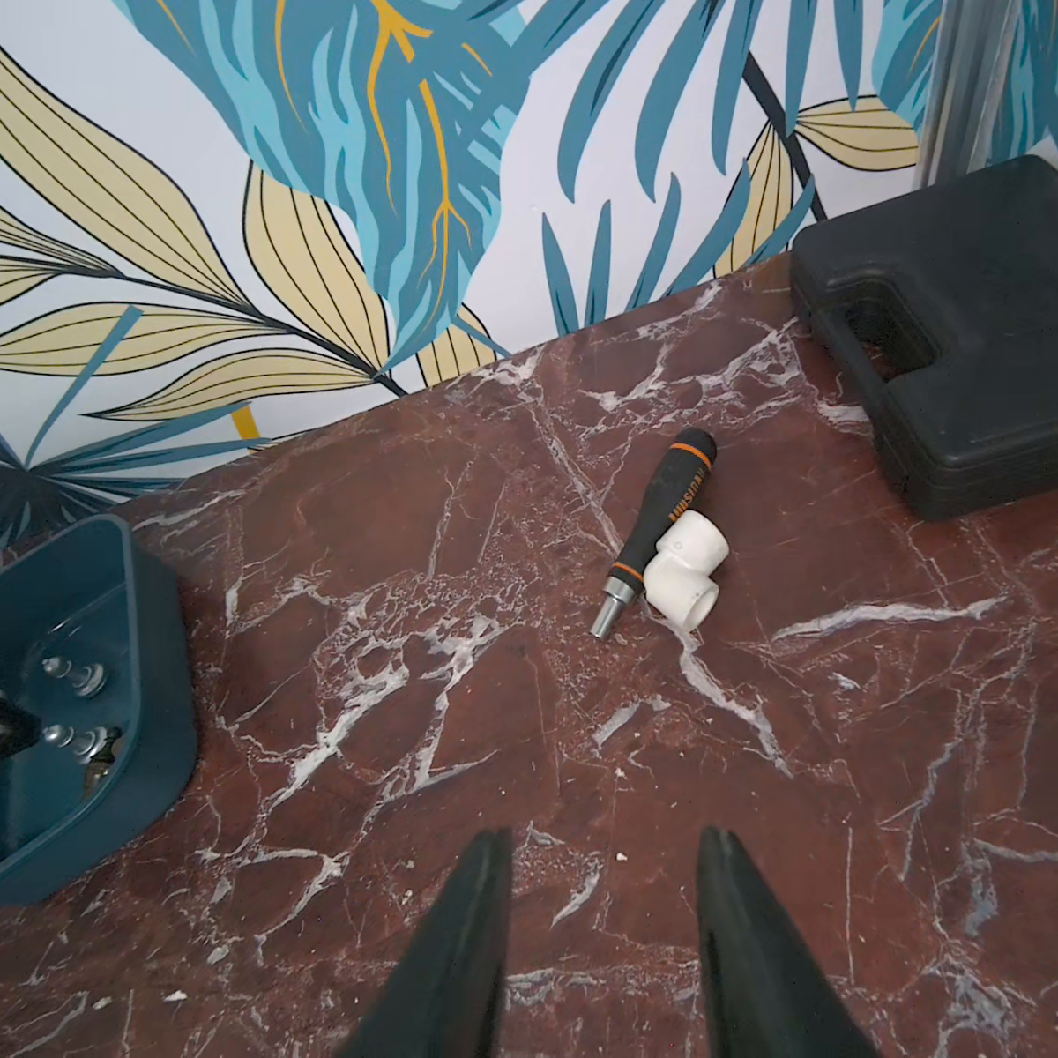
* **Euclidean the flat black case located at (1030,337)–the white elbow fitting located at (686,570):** 24.0 cm
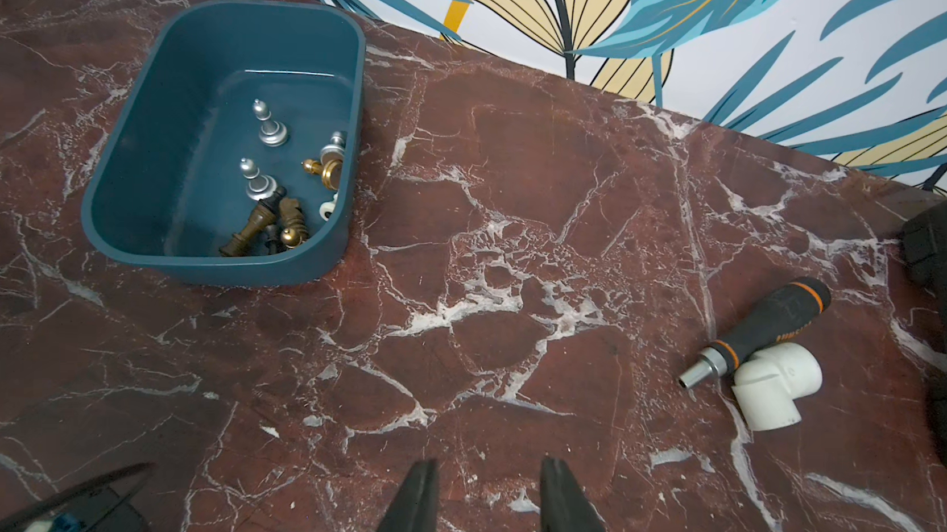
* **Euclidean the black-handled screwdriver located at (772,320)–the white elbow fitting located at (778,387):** 5.4 cm
